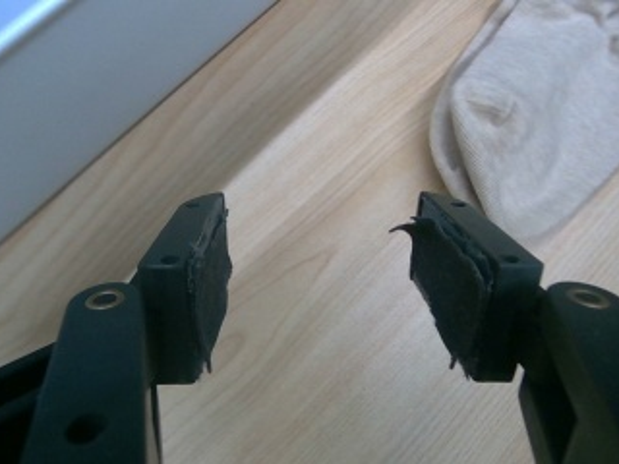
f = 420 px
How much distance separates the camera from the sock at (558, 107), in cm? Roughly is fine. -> 18
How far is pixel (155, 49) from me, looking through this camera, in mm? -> 139
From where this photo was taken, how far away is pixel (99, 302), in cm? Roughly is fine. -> 7
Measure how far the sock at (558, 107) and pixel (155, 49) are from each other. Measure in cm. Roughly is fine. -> 17
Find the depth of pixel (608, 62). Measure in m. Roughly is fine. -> 0.19
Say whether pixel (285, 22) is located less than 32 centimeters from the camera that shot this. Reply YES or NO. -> YES.
